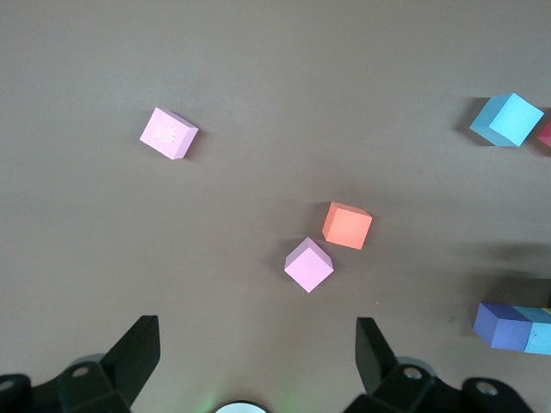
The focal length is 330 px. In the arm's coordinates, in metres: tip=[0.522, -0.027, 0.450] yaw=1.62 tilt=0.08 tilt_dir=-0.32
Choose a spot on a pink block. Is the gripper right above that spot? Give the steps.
Pink block: pixel (169, 133)
Where the gripper would land: (280, 202)
Error right in the picture ≈ -0.174 m
Error up in the picture ≈ 0.125 m
Picture right, in the arm's axes = (cos(yaw), sin(yaw)) = (cos(1.62), sin(1.62)) = (-0.049, 0.999)
Picture up, in the arm's axes = (-sin(yaw), cos(yaw)) = (-0.999, -0.049)
Move = error right × picture right + error up × picture up = -0.174 × (-0.049, 0.999) + 0.125 × (-0.999, -0.049) = (-0.116, -0.180) m
New position = tip + move = (0.522, -0.027) + (-0.116, -0.180) = (0.406, -0.207) m
Length of the move = √((-0.116)² + (-0.180)²) = 0.214 m
Lined up (within 0.02 m)? 0.214 ≥ 0.02, so no
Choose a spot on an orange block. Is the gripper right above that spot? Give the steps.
Orange block: pixel (347, 224)
Where the gripper would land: (280, 202)
Error right in the picture ≈ 0.113 m
Error up in the picture ≈ -0.030 m
Picture right, in the arm's axes = (cos(yaw), sin(yaw)) = (cos(1.62), sin(1.62)) = (-0.049, 0.999)
Picture up, in the arm's axes = (-sin(yaw), cos(yaw)) = (-0.999, -0.049)
Move = error right × picture right + error up × picture up = 0.113 × (-0.049, 0.999) + (-0.030) × (-0.999, -0.049) = (0.024, 0.114) m
New position = tip + move = (0.522, -0.027) + (0.024, 0.114) = (0.546, 0.087) m
Length of the move = √(0.024² + 0.114²) = 0.116 m
Lined up (within 0.02 m)? 0.116 ≥ 0.02, so no
